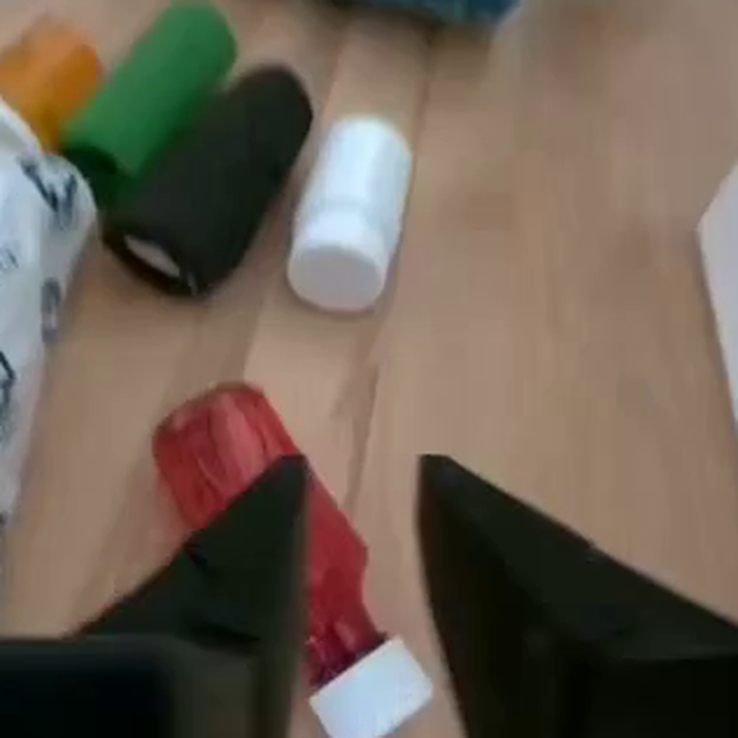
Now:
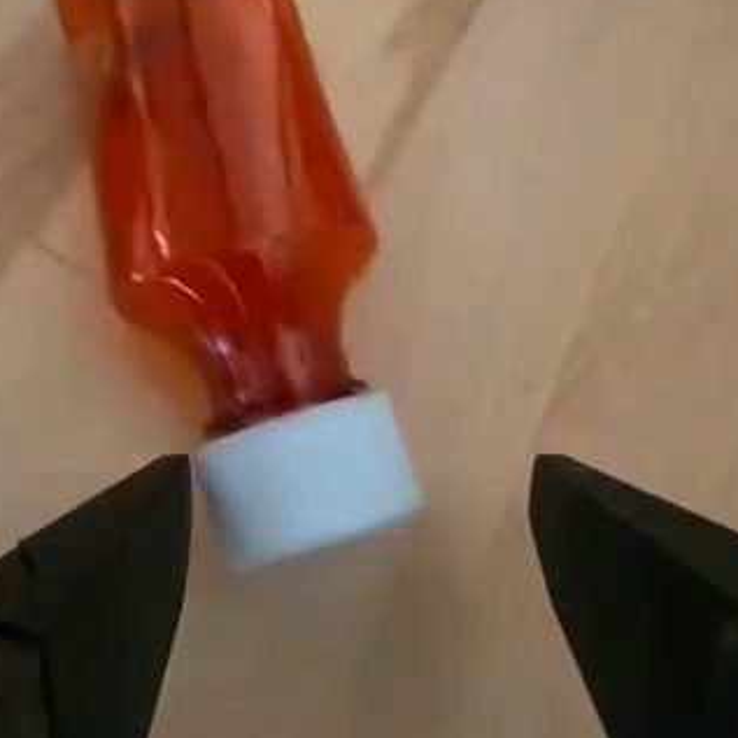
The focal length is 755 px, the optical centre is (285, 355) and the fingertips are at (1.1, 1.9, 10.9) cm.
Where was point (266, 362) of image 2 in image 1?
[332, 640]
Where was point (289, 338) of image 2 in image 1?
[346, 625]
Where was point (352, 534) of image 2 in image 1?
[395, 726]
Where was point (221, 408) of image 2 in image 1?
[317, 669]
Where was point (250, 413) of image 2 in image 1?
[332, 668]
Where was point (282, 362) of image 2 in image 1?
[340, 637]
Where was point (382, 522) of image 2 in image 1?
[410, 715]
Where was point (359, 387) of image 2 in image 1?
[385, 637]
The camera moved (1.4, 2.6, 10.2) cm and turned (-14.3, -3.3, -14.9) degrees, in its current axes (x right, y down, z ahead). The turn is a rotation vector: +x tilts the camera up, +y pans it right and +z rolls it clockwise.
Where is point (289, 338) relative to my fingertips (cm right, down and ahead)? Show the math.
Match in image 1: (346, 625)
Lens distortion: small
With the camera's turn undone = (346, 625) rotated by (14.3, 3.3, 14.9) degrees = (341, 440)
Parallax in y = 440 − 338 = 102 px
Pixels from centre = 440 − 355 = 85 px
Depth = (focal length × move down − pixels from centre × move ahead) / parallax = (755 × 2.6 − 85 × 10.2) / 102 = (1963 − 867) / 102 = 1096 / 102 = 10.7 cm
Right of the camera = (x − centre x) × depth / focal length = (289 − 285) × 10.7 / 755 = 0.1 cm
Down from the camera = (y − centre y) × depth / focal length = (338 − 355) × 10.7 / 755 = -0.2 cm
Offset = (right, down, depth) − fingertips = (0.1, -0.2, 10.7) − (1.1, 1.9, 10.9) = (-1.0, -2.1, -0.2) cm
Between the fingers? no
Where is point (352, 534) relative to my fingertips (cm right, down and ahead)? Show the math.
Match in image 1: (395, 726)
Lens distortion: small, but there's too little parallax to triangulate reliably
Estimated depth ≈ 9.9 cm
Right of the camera = (x − centre x) × depth / focal length = (352 − 285) × 9.9 / 755 = 0.9 cm
Down from the camera = (y − centre y) × depth / focal length = (534 − 355) × 9.9 / 755 = 2.3 cm
Offset = (right, down, depth) − fingertips = (0.9, 2.3, 9.9) − (1.1, 1.9, 10.9) = (-0.2, 0.4, -1.0) cm
Between the fingers? yes
